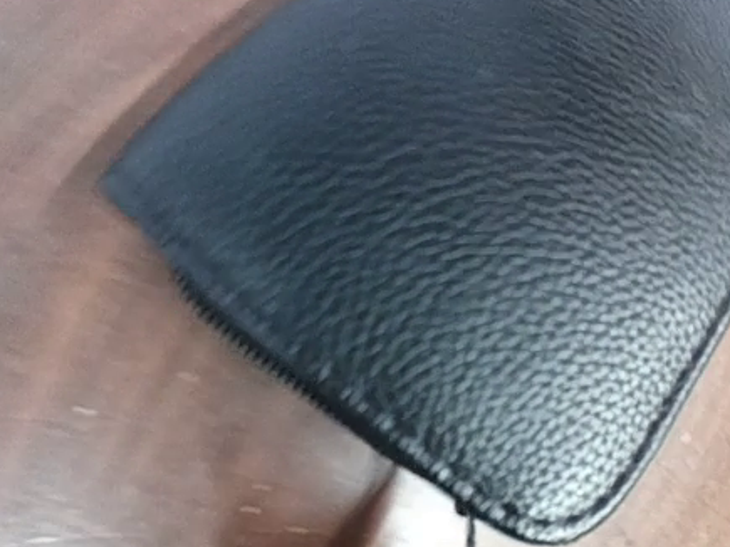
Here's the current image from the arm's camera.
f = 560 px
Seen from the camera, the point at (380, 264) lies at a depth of 8.6 cm.
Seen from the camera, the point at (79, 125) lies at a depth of 10.7 cm.
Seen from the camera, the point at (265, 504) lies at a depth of 10.7 cm.
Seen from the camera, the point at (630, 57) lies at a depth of 10.1 cm.
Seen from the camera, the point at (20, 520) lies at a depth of 9.5 cm.
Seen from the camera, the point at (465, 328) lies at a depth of 8.4 cm.
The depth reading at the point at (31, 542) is 9.5 cm.
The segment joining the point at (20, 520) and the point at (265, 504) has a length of 5.4 cm.
